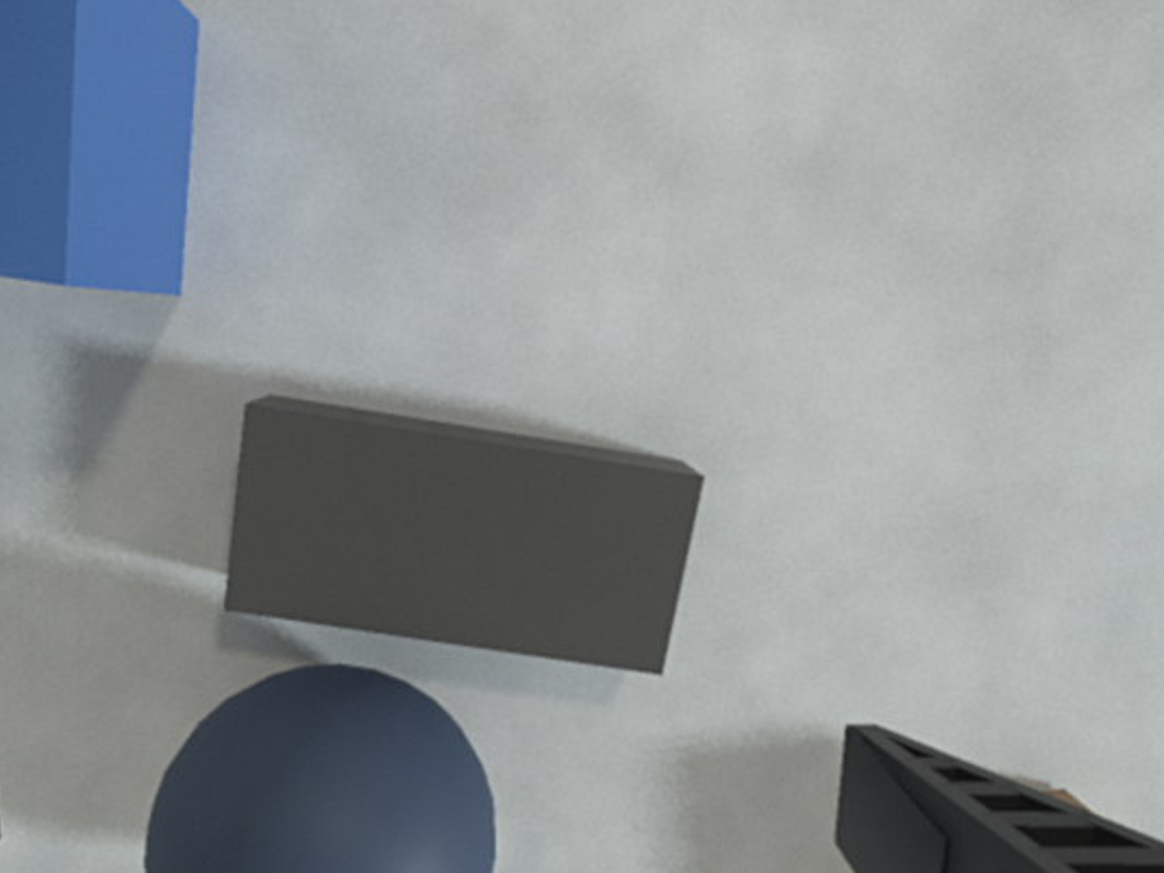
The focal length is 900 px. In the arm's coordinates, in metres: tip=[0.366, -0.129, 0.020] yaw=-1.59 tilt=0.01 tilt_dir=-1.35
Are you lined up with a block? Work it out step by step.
Block: pixel (460, 534)
Where the gripper would land: (444, 600)
Gap right in the picture ≈ 0.004 m
Gap up in the picture ≈ 0.014 m
Picture right, in the arm's axes = (cos(yaw), sin(yaw)) = (cos(-1.59), sin(-1.59)) = (-0.019, -1.000)
Picture up, in the arm's axes = (-sin(yaw), cos(yaw)) = (1.000, -0.019)
Move = gap right × picture right + gap up × picture up = 0.004 × (-0.019, -1.000) + 0.014 × (1.000, -0.019) = (0.014, -0.004) m
New position = tip + move = (0.366, -0.129) + (0.014, -0.004) = (0.380, -0.133) m
Distance to move = √(0.014² + (-0.004)²) = 0.015 m
Lined up (within 0.02 m)? 0.015 < 0.02, so yes
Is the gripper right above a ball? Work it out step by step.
Ball: pixel (323, 828)
Where the gripper would land: (444, 600)
Gap right in the picture ≈ -0.018 m
Gap up in the picture ≈ -0.027 m
Picture right, in the arm's axes = (cos(yaw), sin(yaw)) = (cos(-1.59), sin(-1.59)) = (-0.019, -1.000)
Picture up, in the arm's axes = (-sin(yaw), cos(yaw)) = (1.000, -0.019)
Move = gap right × picture right + gap up × picture up = -0.018 × (-0.019, -1.000) + (-0.027) × (1.000, -0.019) = (-0.027, 0.019) m
New position = tip + move = (0.366, -0.129) + (-0.027, 0.019) = (0.339, -0.110) m
Distance to move = √((-0.027)² + 0.019²) = 0.033 m
Lined up (within 0.02 m)? 0.033 ≥ 0.02, so no
